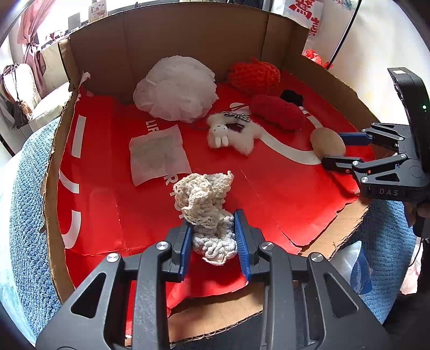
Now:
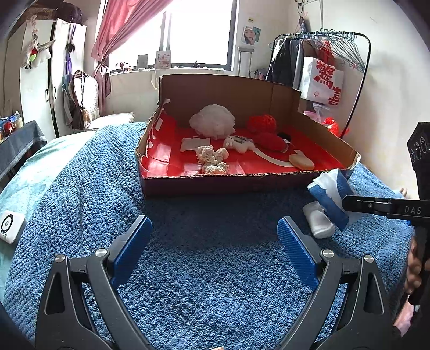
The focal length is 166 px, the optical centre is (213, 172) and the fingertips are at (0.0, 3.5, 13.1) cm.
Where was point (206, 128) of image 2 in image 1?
[168, 108]
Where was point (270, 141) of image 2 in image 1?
[282, 114]
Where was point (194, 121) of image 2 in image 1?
[143, 99]
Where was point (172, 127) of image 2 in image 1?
[105, 125]
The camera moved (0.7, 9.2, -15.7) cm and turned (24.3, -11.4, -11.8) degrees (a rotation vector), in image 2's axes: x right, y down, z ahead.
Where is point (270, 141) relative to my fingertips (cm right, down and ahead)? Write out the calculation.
Match in image 1: (282, 114)
Lens distortion: noticeable, but triangulation still works here
Corrected for the turn = (282, 114) rotated by (-24.3, 11.4, 11.8) degrees = (325, 204)
Parallax in y = 204 - 141 = 63 px
Pixels from centre = 204 - 172 = 32 px
Depth = (focal length * move down - pixels from centre * move ahead) / parallax = (166 * 9.2 - 32 * (-15.7)) / 63 = (1527.2 - (-502.4)) / 63 = 2029.6 / 63 = 32.2 cm
Right of the camera ≈ 11.7 cm
Down from the camera ≈ -6.3 cm
From the fingertips = (right, down, depth) - fingertips = (11.7, -6.3, 32.2) - (0.0, 3.5, 13.1) = (11.7, -9.8, 19.1) cm
Would closing now pinch that exact spot? no
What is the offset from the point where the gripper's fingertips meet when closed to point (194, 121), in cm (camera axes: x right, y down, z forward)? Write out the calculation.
Match in image 1: (143, 99)
Lens distortion: too large to triangulate
Depth ≈ 35.0 cm
Right of the camera ≈ -4.1 cm
Down from the camera ≈ -11.0 cm
From the fingertips = (right, down, depth) - fingertips = (-4.1, -11.0, 35.0) - (0.0, 3.5, 13.1) = (-4.1, -14.5, 21.9) cm
Would closing now pinch that exact spot? no
